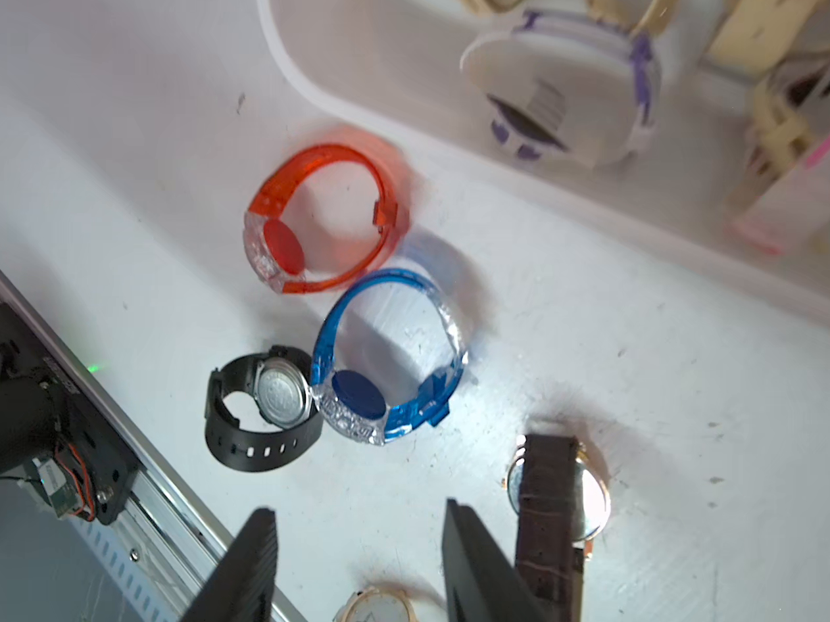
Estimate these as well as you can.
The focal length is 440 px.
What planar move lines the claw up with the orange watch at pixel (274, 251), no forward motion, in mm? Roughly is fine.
46 mm to the left; 4 mm up
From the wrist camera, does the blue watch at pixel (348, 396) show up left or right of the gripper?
left
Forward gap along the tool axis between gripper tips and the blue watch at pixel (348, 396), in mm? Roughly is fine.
about 98 mm
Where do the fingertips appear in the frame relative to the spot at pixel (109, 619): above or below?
above
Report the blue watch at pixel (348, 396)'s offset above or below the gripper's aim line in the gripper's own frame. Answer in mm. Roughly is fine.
49 mm down
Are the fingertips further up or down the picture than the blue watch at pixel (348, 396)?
down
